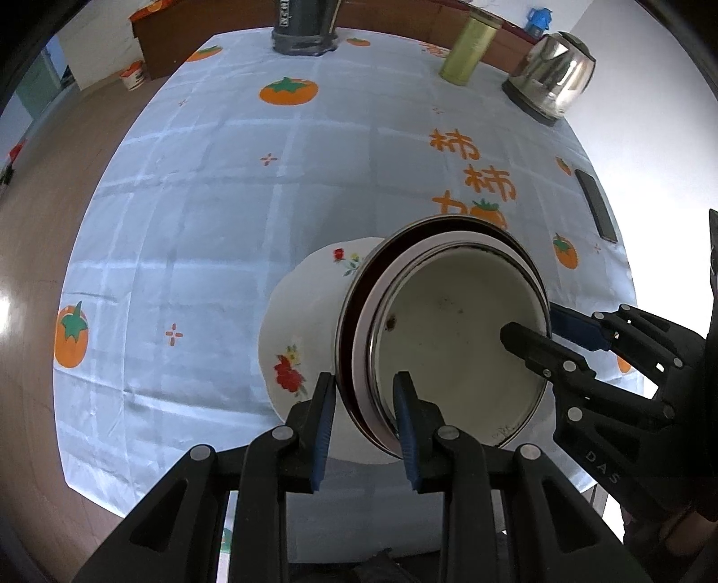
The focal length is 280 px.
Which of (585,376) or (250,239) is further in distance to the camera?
(250,239)

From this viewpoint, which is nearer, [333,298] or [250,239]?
[333,298]

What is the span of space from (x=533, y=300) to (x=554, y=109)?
0.607 m

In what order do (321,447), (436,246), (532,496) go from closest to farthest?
(532,496) < (321,447) < (436,246)

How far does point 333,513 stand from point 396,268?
9.13 inches

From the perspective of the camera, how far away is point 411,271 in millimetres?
114

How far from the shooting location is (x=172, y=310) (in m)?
0.223

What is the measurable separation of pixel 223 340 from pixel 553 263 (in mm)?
410

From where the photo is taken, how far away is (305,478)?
0.064 metres

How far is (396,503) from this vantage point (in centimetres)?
21.7

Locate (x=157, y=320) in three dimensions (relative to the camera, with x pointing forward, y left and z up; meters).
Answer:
(0.218, 0.202, -0.011)

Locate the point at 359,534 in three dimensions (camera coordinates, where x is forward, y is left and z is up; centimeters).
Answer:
(20.3, 0.2, -22.1)

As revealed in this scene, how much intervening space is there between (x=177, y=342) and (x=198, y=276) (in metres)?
0.067

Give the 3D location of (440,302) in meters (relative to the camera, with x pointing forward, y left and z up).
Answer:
(0.163, -0.048, 0.004)

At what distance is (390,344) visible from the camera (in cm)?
15.6

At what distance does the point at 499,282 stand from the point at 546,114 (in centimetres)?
59.1

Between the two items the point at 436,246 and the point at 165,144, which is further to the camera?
the point at 165,144

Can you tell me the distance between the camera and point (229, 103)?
29.1cm

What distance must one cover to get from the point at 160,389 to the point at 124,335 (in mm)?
74

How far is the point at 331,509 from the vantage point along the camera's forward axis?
20.7 centimetres

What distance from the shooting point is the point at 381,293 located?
111 mm

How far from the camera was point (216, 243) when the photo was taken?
245mm

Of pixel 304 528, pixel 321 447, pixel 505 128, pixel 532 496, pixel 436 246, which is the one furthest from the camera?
pixel 505 128
